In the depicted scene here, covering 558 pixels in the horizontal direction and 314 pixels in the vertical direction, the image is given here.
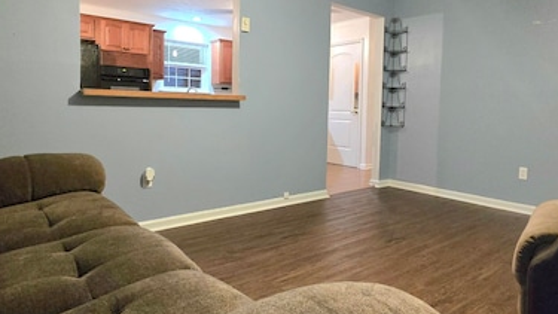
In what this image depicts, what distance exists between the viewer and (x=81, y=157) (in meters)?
2.06

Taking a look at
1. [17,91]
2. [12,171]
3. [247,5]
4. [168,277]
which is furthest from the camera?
[247,5]

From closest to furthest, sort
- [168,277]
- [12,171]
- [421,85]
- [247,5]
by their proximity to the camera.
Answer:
[168,277]
[12,171]
[247,5]
[421,85]

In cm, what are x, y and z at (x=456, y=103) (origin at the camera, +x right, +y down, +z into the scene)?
(188, -57, 384)

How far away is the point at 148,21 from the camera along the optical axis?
650cm

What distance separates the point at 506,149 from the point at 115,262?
3.56 meters

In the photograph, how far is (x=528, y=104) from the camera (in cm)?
331

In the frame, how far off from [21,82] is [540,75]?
158 inches

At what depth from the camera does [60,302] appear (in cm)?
99

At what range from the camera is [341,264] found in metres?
2.27

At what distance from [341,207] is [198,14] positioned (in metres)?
4.34

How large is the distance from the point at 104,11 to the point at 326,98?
426 centimetres

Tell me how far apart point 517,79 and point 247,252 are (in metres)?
2.92

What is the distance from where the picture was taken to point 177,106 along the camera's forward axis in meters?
2.95

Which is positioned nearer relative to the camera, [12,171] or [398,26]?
[12,171]

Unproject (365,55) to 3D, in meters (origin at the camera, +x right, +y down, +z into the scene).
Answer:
(1.35, -1.57, 5.67)

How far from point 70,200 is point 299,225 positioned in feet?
5.50

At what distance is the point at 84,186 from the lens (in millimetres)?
1997

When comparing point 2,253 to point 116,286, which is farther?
point 2,253

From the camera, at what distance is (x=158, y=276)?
1065 mm

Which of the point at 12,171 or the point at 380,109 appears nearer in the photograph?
the point at 12,171

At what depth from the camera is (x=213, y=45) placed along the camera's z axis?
7418 mm

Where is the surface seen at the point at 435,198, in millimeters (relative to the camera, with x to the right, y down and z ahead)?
(1671, 433, 3931)
